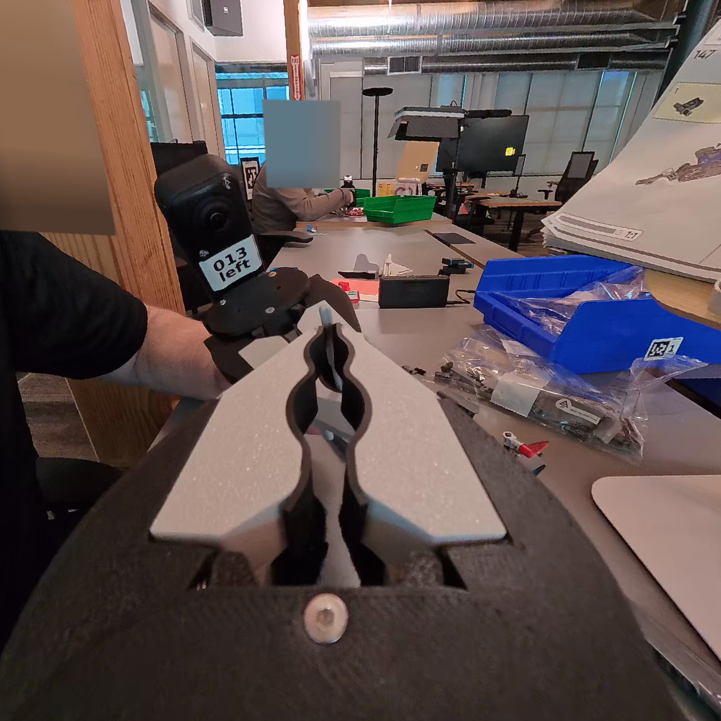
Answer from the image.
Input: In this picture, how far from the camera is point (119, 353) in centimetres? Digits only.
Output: 38.9
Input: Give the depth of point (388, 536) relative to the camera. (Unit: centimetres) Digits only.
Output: 7.0
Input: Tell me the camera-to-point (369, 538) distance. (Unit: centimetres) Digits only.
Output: 7.4
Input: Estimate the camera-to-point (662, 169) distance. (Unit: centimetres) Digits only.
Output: 31.3
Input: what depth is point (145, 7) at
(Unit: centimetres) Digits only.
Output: 324.1
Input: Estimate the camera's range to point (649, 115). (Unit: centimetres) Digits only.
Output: 33.7
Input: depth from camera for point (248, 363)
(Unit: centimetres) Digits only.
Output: 20.3
